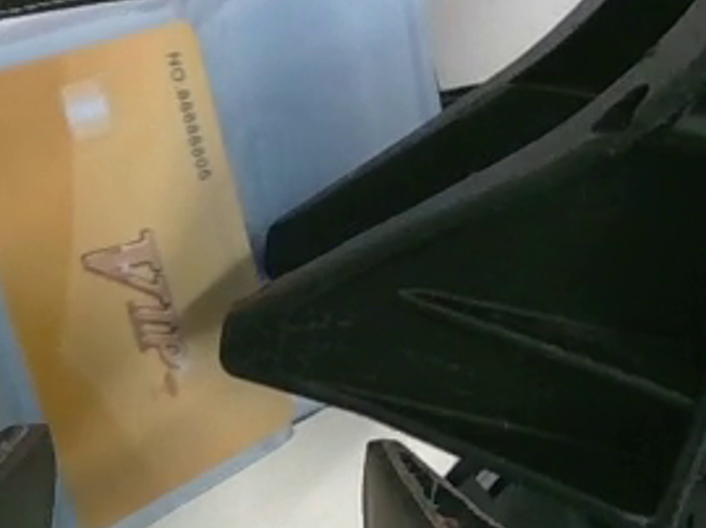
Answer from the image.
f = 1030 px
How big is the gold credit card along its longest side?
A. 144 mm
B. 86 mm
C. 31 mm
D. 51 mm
B
